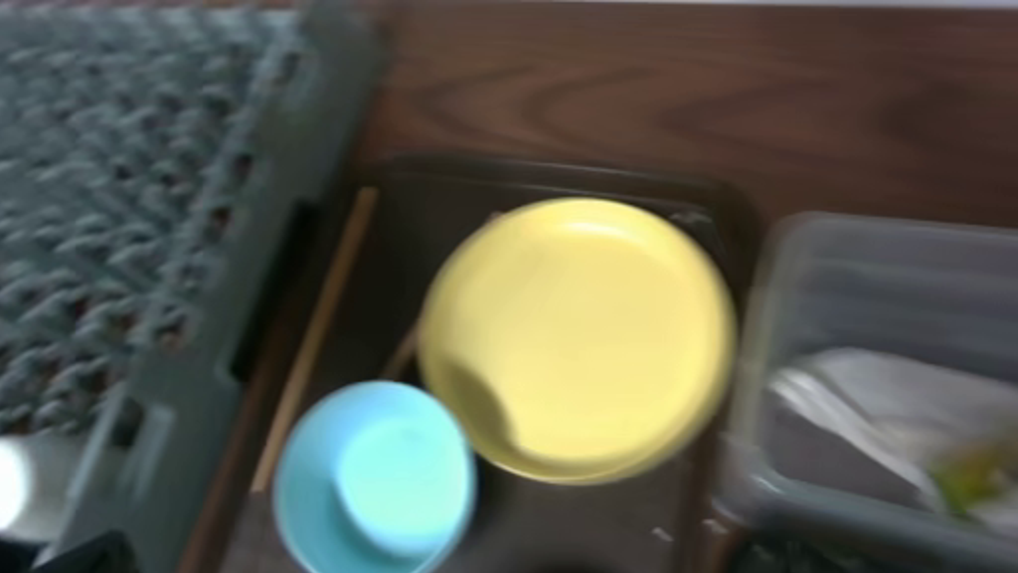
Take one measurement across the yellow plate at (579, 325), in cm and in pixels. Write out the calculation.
True size ~ 18.5 cm
Edge pixels: (492, 223), (667, 452)
Size in the image = sqrt((667 - 492)**2 + (452 - 223)**2) = 288 px
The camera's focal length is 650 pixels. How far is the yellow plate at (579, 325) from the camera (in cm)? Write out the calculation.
Depth = focal length * true size / size in the image = 650 * 18.5 / 288 = 41.8 cm
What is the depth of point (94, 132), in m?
0.580
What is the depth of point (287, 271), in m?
0.492
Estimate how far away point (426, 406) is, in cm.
38.0
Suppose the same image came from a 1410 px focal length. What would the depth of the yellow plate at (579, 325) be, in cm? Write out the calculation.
Depth = focal length * true size / size in the image = 1410 * 18.5 / 288 = 90.6 cm
